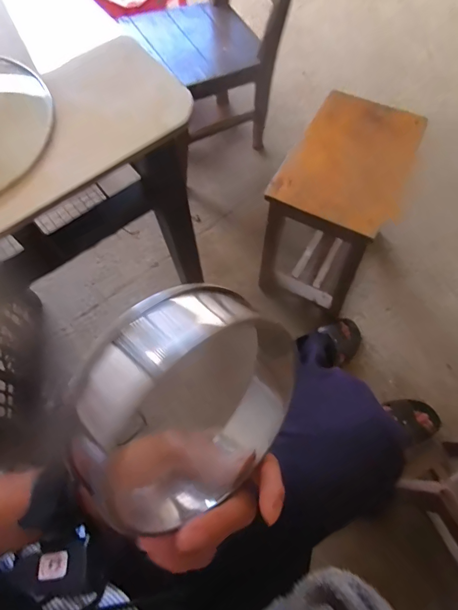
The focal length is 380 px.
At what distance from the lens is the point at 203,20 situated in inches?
41.92

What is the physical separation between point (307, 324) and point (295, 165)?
17.35 inches

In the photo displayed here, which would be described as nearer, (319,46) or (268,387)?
(268,387)

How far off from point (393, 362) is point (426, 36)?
1.349 m

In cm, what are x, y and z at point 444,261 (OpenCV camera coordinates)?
(63.3, -12.7, 112.0)

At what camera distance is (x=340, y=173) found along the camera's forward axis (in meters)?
0.744

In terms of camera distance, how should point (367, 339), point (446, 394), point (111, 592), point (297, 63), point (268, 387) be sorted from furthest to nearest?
point (297, 63) → point (367, 339) → point (446, 394) → point (111, 592) → point (268, 387)

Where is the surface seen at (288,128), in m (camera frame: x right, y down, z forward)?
(0.201, -0.600, 1.293)

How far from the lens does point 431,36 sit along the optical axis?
1.503m

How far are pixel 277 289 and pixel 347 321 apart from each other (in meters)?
0.219

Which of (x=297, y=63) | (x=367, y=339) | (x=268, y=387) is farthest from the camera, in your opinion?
(x=297, y=63)

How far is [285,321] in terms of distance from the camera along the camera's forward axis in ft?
3.561

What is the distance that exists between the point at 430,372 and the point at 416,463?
238 mm

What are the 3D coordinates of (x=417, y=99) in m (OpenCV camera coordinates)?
(0.697, -0.761, 1.409)

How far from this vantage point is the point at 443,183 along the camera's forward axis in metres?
1.184

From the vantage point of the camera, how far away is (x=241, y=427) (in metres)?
0.280

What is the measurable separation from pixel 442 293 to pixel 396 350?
0.743 feet

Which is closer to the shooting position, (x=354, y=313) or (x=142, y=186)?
(x=142, y=186)

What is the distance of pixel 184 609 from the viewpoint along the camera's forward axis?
0.477 m

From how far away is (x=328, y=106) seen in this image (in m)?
0.822

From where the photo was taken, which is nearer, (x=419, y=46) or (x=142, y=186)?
(x=142, y=186)

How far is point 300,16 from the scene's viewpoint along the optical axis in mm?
1511

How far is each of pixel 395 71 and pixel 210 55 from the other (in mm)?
847
